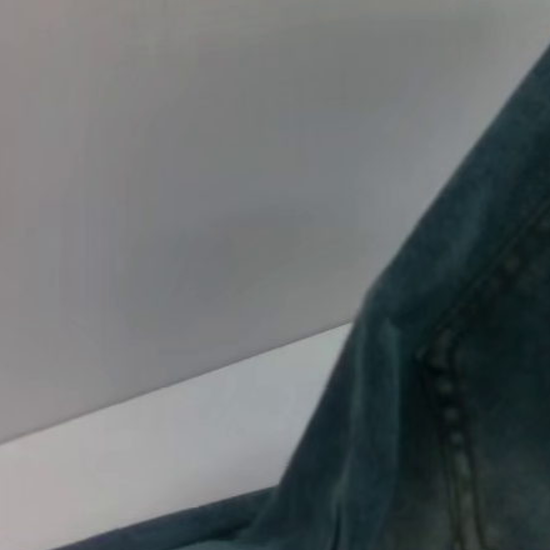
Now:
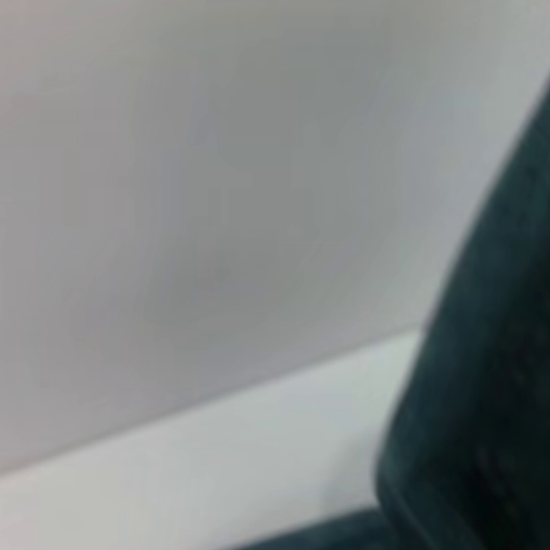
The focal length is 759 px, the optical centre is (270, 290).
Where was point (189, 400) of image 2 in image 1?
[148, 376]
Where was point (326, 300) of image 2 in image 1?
[295, 267]
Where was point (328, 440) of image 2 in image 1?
[293, 417]
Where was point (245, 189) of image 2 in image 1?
[197, 148]
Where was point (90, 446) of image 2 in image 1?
[40, 427]
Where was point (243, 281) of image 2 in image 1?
[200, 249]
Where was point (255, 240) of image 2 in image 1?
[211, 204]
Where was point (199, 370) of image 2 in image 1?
[157, 345]
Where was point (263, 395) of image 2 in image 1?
[228, 369]
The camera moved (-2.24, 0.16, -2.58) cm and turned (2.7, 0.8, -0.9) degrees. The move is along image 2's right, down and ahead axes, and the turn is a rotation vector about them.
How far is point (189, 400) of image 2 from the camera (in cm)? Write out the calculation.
Same point in image 1: (148, 376)
Lens distortion: small
Corrected for the turn = (148, 376) rotated by (-2.7, -0.8, 0.9) degrees = (135, 411)
Shift in x = 135 − 189 = -54 px
Pixels from centre = 135 − 270 = -135 px
Depth = (focal length × move right − pixels from centre × move ahead) / shift = (759 × (-2.24) − (-135) × (-2.58)) / (-54) = (-1700.16 − 348.3) / (-54) = -2048.46 / (-54) = 37.9 cm
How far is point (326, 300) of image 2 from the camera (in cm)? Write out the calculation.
Same point in image 1: (295, 267)
Lens distortion: small
Corrected for the turn = (295, 267) rotated by (-2.7, -0.8, 0.9) degrees = (284, 303)
Shift in x = 284 − 326 = -42 px
Pixels from centre = 284 − 270 = 14 px
Depth = (focal length × move right − pixels from centre × move ahead) / shift = (759 × (-2.24) − 14 × (-2.58)) / (-42) = (-1700.16 − (-36.12)) / (-42) = -1664.04 / (-42) = 39.6 cm
